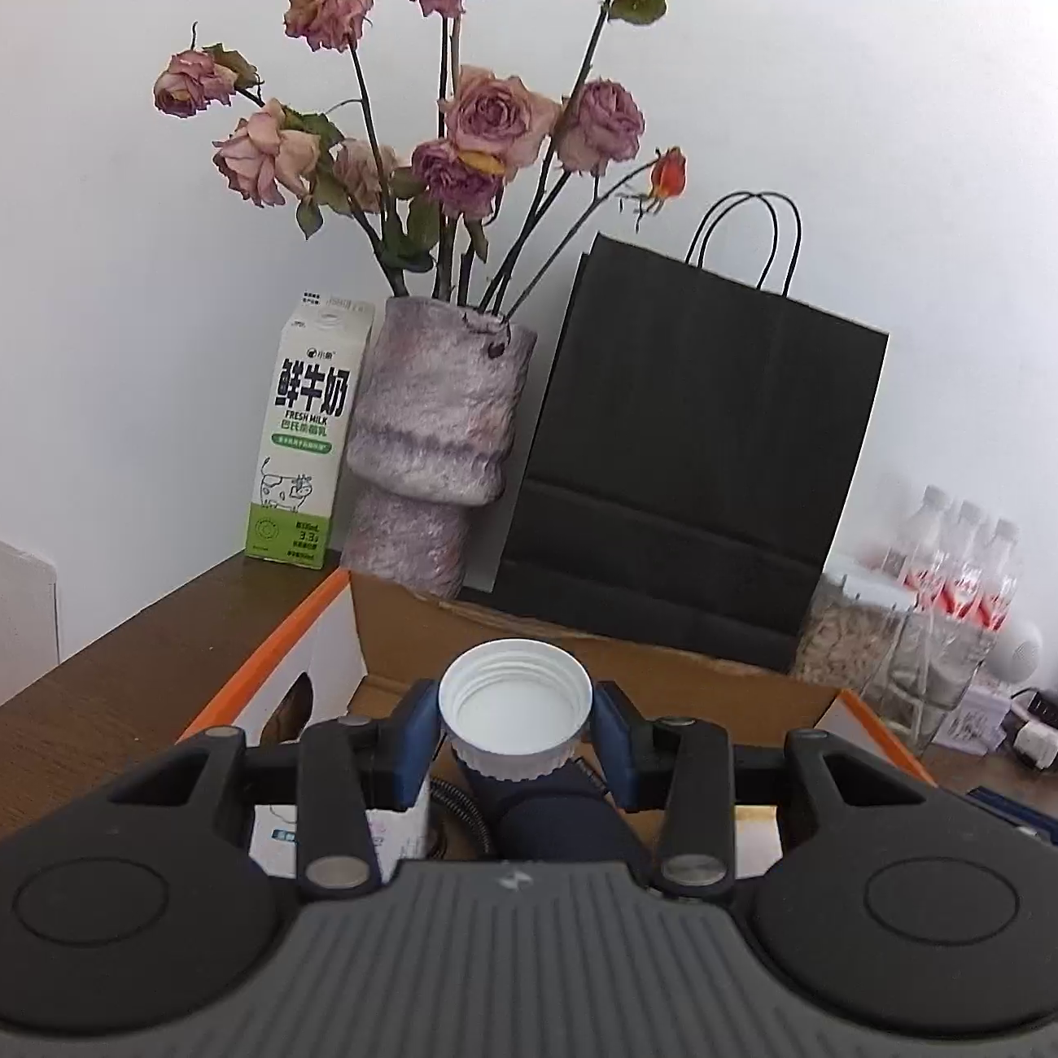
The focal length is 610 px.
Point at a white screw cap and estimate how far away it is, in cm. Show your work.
Location: (517, 717)
Endpoints: (515, 639), (515, 782)
Size in pixels = 782 - 639 = 143 px
True size: about 3.4 cm
Distance = focal length * true size / size in pixels = 610 * 3.4 / 143 = 14.5 cm
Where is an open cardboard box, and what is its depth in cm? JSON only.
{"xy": [605, 652], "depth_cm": 34.5}
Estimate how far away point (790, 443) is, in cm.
43.1
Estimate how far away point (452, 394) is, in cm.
43.1
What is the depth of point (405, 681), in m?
0.356
